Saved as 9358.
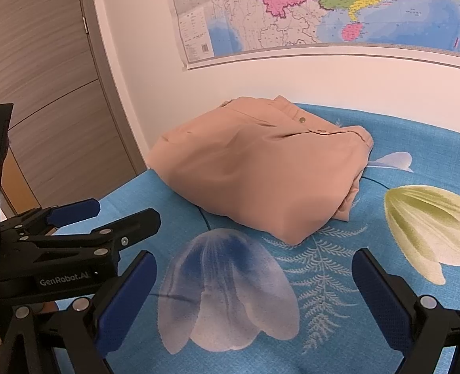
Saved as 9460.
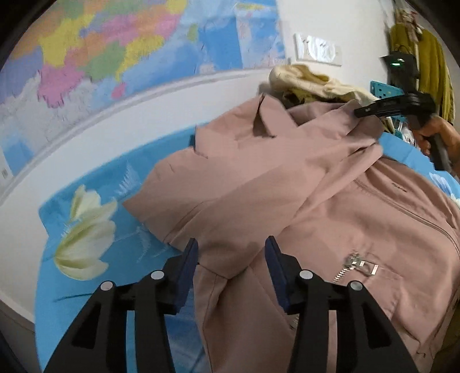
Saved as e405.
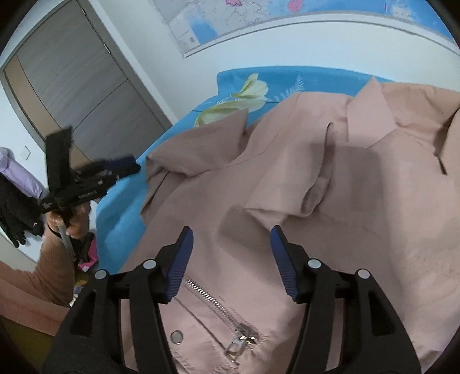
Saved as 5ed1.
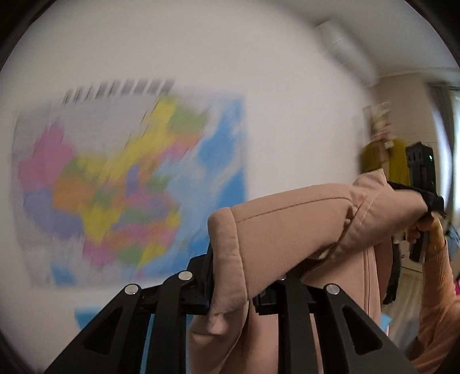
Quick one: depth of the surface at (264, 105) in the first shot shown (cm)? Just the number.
43.2

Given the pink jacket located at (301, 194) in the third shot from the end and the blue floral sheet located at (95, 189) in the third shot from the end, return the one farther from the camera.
blue floral sheet

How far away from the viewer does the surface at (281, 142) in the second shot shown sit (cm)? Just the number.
25.9

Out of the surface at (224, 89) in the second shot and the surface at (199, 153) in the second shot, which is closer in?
surface at (199, 153) in the second shot

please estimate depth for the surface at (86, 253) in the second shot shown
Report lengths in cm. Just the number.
18.5

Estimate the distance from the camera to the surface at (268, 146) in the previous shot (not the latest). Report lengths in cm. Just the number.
20.2

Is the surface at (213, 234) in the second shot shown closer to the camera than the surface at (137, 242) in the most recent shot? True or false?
true

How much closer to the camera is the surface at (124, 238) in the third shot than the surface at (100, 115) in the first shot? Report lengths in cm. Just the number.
91.0

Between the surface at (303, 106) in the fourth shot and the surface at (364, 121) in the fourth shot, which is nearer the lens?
surface at (303, 106) in the fourth shot

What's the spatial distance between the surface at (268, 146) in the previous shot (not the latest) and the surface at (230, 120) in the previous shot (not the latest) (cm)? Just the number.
7.7

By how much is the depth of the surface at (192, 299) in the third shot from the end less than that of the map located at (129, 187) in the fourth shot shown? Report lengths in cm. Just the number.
30.8

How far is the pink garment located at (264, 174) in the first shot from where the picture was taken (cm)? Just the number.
25.2

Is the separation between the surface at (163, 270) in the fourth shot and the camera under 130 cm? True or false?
true

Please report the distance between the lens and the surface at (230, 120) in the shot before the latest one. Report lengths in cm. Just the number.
24.3

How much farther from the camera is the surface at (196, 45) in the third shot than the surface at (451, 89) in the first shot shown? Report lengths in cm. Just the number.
24.2

